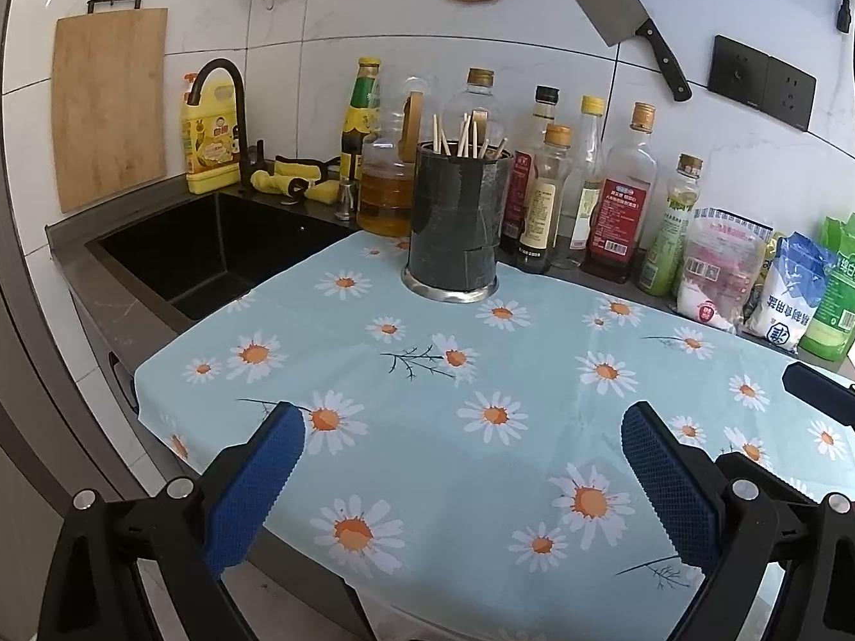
Side to side, the width of the dark cylindrical utensil holder at pixel 460,194 is about 98 mm.
Of the daisy-print cloth at pixel 463,481 and the cleaver at pixel 606,0, the camera is closer to the daisy-print cloth.
